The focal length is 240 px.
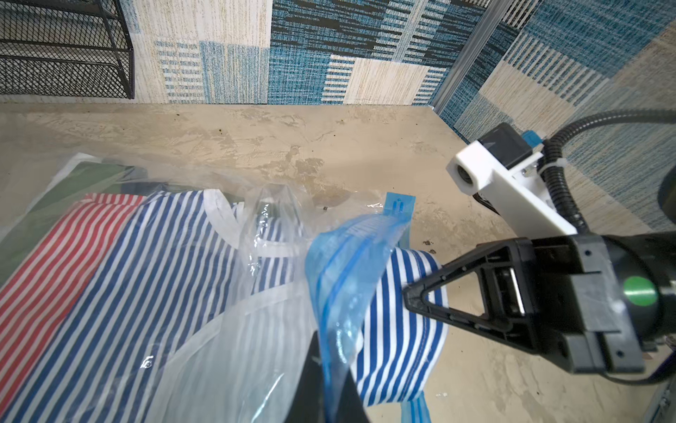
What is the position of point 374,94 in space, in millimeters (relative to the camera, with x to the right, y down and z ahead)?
(129, -285, 649)

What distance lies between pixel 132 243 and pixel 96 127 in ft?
0.869

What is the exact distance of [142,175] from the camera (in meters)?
0.339

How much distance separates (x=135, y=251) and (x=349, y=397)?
0.251 m

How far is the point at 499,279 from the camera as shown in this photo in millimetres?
165

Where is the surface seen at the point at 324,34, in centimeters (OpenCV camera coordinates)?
(-0.6, -33.2, 49.2)

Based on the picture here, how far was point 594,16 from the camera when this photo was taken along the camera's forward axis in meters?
0.452

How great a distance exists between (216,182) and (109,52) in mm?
229

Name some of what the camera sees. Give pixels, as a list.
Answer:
- blue zip strip (351, 263)

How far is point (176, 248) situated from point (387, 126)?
1.760 feet

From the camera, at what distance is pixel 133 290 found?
20.9 cm

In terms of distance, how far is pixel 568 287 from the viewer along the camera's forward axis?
0.133m

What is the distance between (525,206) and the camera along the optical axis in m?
0.166

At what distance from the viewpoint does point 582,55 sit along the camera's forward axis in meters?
0.475

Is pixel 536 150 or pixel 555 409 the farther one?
pixel 555 409

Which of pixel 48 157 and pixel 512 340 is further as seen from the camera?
pixel 48 157

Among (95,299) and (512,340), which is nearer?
(512,340)

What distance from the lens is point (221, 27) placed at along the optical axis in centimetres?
40.6
